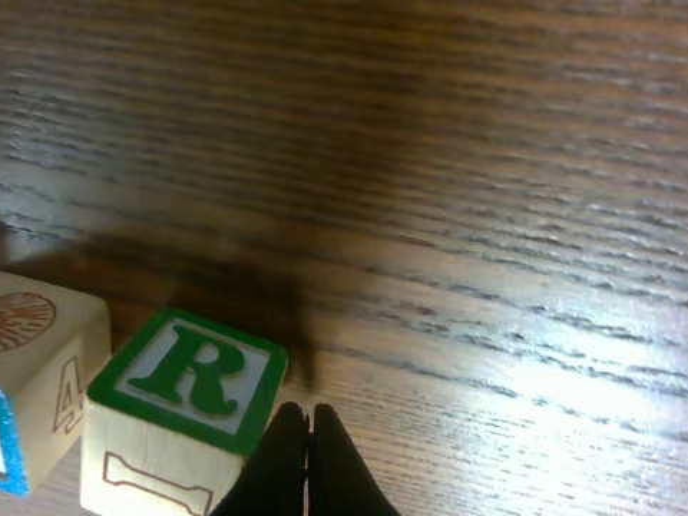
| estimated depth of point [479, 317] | 9 cm |
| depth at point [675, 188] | 8 cm |
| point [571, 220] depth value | 8 cm |
